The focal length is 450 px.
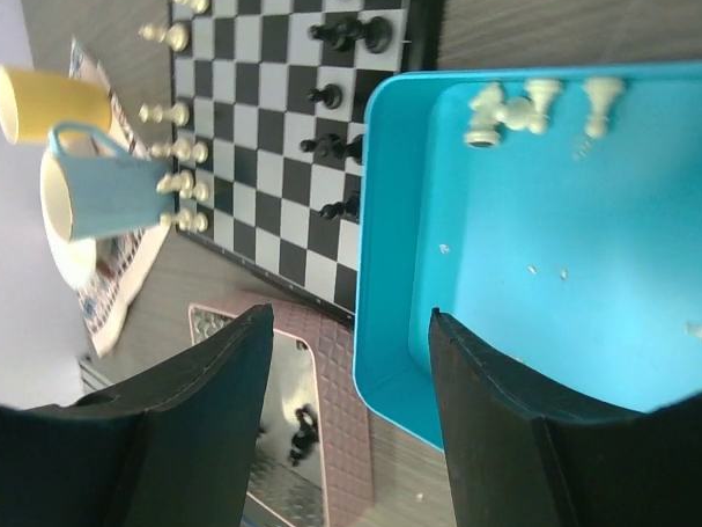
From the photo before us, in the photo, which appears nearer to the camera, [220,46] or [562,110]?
[562,110]

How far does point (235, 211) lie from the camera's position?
0.393 metres

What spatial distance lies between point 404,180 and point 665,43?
0.132m

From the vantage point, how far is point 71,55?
0.625m

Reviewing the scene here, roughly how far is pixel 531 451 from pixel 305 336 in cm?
25.6

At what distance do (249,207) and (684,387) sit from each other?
1.025ft

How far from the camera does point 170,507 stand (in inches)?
2.76

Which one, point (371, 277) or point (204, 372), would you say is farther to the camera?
point (371, 277)

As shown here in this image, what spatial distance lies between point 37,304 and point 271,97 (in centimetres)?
74.7

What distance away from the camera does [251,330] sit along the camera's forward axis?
11.9cm

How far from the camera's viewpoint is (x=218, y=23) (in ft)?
1.178

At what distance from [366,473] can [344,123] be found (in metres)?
0.263

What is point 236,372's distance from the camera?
10.4 cm

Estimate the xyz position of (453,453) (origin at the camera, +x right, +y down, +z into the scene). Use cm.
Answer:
(2.5, 4.7, 11.1)

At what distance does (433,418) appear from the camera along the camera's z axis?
256mm

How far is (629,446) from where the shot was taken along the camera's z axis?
0.045 meters

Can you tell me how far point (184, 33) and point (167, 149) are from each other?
4.00 inches

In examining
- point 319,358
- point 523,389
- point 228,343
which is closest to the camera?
point 523,389

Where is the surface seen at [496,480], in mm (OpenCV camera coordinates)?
(25, 38, 78)

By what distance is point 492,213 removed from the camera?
0.813ft

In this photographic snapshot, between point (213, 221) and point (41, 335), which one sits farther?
point (41, 335)

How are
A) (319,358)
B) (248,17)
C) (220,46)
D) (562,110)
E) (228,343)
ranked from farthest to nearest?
(220,46), (248,17), (319,358), (562,110), (228,343)

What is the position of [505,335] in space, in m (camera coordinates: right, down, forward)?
(0.088, 0.041, 0.257)
